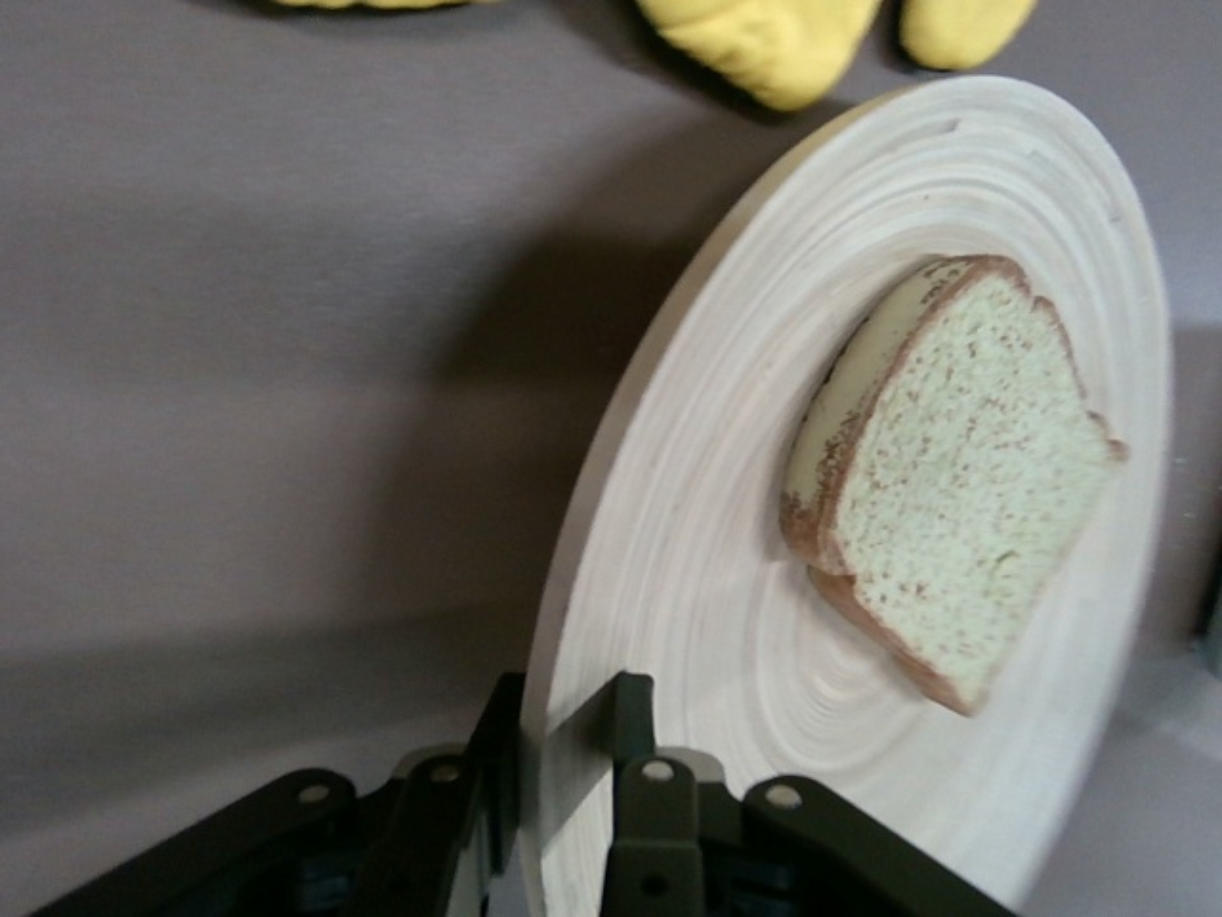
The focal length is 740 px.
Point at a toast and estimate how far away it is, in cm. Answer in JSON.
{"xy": [965, 480], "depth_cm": 20.9}
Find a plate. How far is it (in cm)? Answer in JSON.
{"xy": [669, 572], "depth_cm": 16.2}
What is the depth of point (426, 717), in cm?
18.0
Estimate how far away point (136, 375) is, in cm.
12.8
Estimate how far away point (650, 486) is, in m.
0.14
